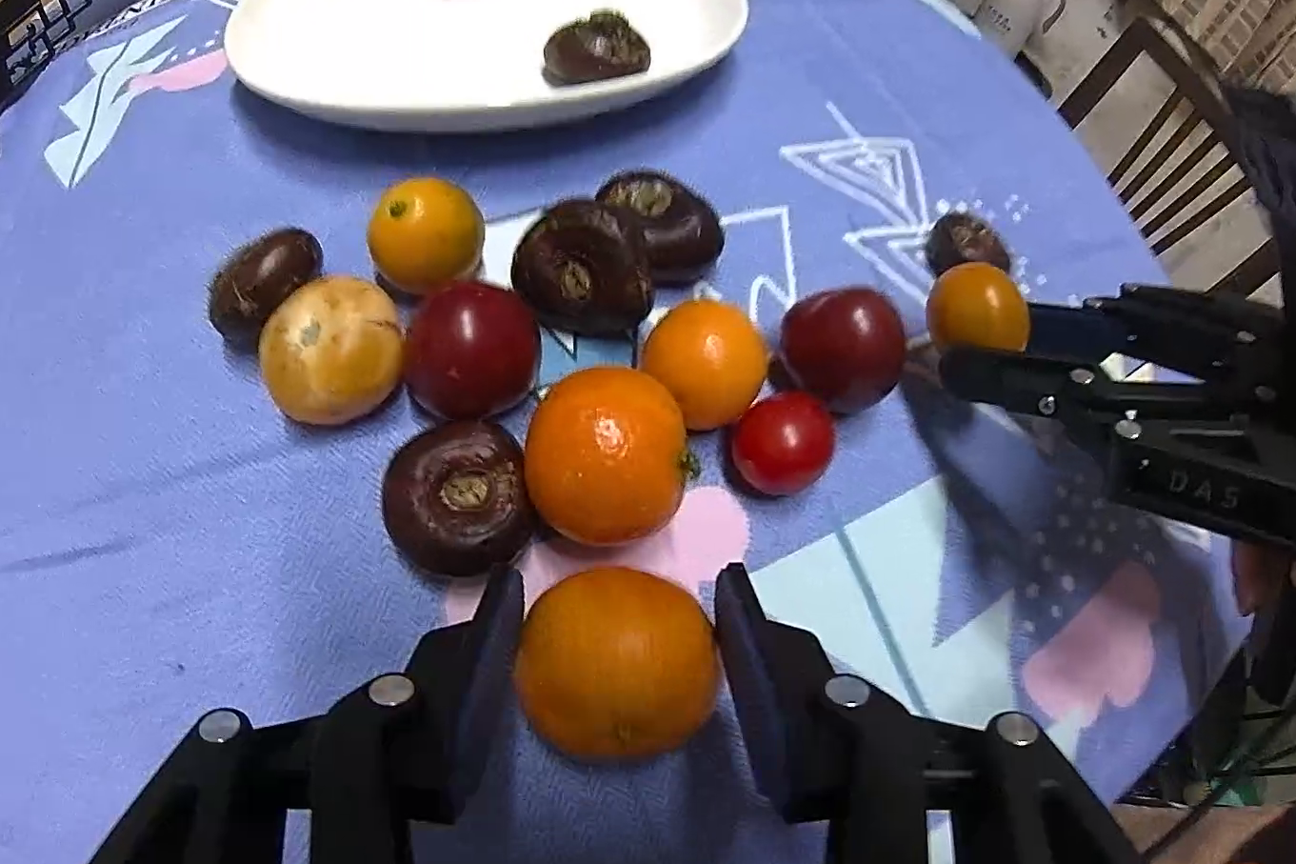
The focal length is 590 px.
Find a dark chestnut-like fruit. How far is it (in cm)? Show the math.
Position in the image: (458, 512)
Endpoints: (440, 424), (471, 575)
Size in the image = sqrt((471 - 440)^2 + (575 - 424)^2) = 154 px
Real size ≈ 3.8 cm
Depth = focal length * real size / size in the image = 590 * 3.8 / 154 = 14.6 cm
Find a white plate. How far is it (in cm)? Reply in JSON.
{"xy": [341, 34], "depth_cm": 21.7}
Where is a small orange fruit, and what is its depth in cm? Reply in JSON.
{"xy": [616, 672], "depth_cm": 10.9}
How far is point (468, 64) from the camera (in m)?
0.216
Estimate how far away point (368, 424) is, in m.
0.160
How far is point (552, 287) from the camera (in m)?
0.166
